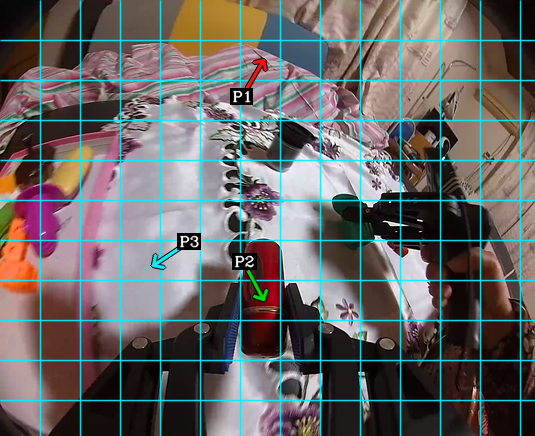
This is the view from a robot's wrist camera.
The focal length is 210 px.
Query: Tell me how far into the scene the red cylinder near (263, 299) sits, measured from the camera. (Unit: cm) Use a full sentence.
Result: The distance between the camera and the red cylinder near (263, 299) comes out to 10.6 centimeters.
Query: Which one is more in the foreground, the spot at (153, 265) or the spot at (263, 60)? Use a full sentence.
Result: Looking at the spot at (153, 265) and the spot at (263, 60), what sits nearer the lens is the spot at (153, 265).
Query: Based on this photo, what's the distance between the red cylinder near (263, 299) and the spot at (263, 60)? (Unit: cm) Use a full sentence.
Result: In the real scene, the red cylinder near (263, 299) and the spot at (263, 60) are separated by 77.5 centimeters, point to point.
